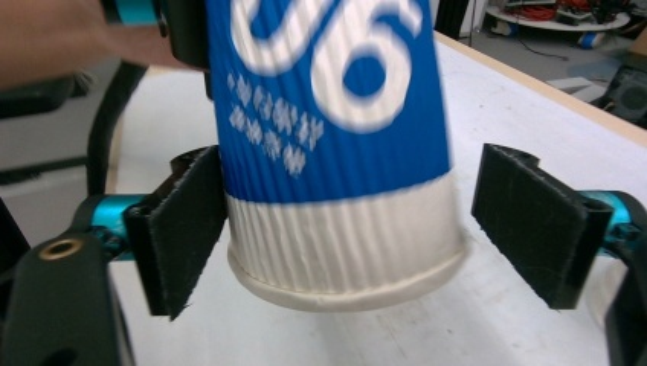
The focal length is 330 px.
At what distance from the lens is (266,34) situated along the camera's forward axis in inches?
3.28

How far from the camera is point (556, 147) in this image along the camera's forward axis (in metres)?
0.34

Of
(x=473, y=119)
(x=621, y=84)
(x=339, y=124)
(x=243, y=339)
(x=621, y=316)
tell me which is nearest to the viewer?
(x=621, y=316)

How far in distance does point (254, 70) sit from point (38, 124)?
238.0 cm

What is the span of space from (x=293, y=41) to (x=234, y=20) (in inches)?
0.68

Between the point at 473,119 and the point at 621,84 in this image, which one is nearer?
the point at 473,119

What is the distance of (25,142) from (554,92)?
2259mm

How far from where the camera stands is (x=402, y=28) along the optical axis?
0.276 feet

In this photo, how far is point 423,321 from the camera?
208 mm

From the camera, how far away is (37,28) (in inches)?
8.94

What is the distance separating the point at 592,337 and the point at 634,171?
203 mm

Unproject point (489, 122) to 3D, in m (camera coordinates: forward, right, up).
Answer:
(0.380, 0.191, 0.069)

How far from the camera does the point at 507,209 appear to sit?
3.74 inches

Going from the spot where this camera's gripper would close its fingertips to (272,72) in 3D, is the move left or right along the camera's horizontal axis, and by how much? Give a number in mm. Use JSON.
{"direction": "left", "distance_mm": 22}

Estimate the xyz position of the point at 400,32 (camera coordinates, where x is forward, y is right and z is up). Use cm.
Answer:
(8.4, 2.0, 3.8)

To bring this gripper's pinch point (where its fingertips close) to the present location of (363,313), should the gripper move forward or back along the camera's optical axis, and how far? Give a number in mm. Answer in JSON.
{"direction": "forward", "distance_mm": 99}

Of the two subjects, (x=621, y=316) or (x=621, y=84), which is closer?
(x=621, y=316)

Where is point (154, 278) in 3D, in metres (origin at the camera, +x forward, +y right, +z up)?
(0.073, -0.037, -0.021)

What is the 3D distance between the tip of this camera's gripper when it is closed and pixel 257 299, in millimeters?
139

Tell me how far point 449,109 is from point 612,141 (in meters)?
0.17

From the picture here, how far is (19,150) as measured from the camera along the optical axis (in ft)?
5.48

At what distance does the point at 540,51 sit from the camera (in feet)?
7.43

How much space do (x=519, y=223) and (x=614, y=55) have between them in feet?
9.65

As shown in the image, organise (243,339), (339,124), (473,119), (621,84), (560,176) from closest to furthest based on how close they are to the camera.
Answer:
1. (339,124)
2. (243,339)
3. (560,176)
4. (473,119)
5. (621,84)

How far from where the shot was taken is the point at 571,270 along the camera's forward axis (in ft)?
0.25

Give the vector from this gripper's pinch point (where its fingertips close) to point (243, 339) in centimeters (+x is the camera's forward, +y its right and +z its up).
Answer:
(8.8, -5.7, -8.9)

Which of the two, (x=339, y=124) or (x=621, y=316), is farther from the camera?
(x=339, y=124)
